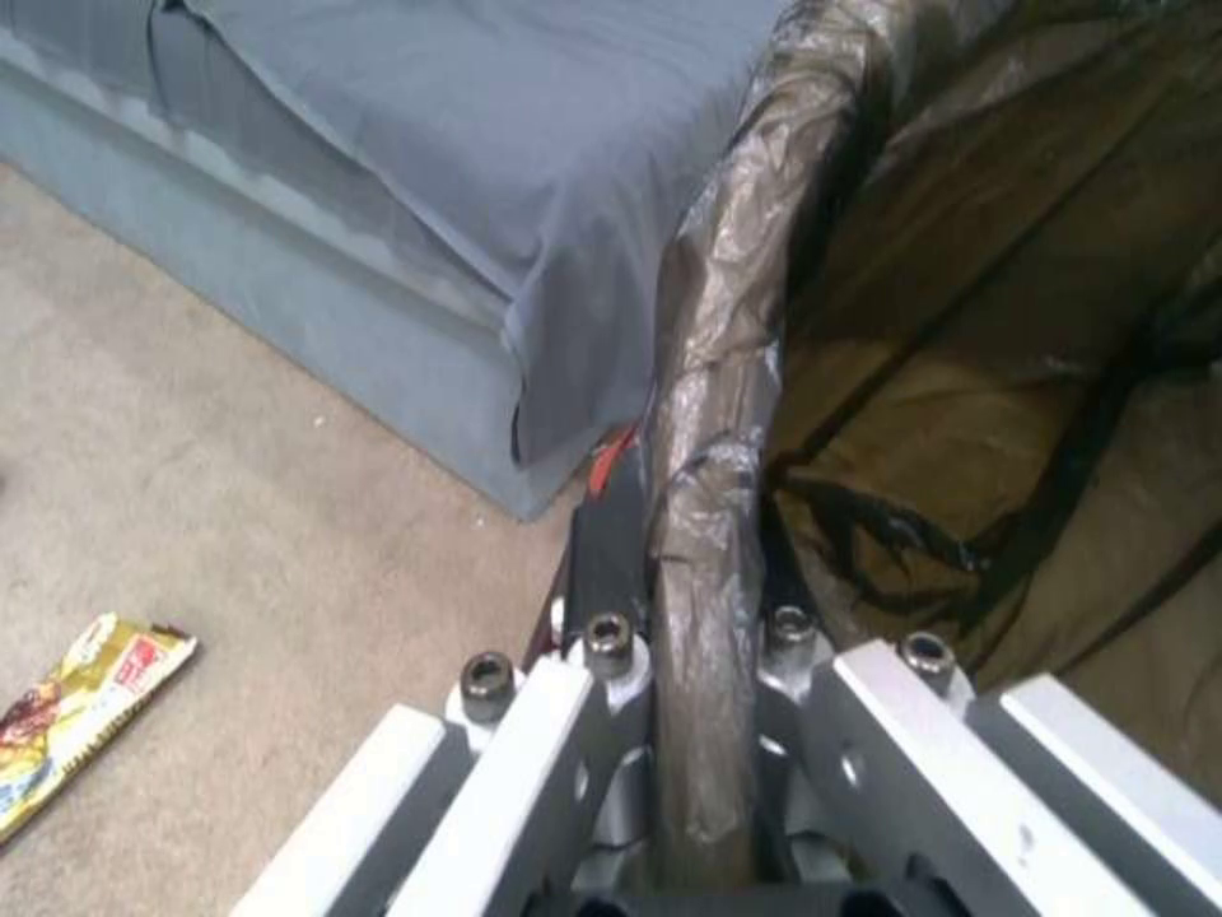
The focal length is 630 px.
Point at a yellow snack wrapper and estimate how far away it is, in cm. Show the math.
Pixel: (75, 715)
Endpoints: (39, 683), (103, 747)
Size in pixels = sqrt((103 - 39)^2 + (747 - 683)^2) = 91 px
Real size: about 7.3 cm
Distance = focal length * real size / size in pixels = 630 * 7.3 / 91 = 50.5 cm
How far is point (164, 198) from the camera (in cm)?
76.6
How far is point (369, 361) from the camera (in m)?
0.695
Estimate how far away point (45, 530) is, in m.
0.599
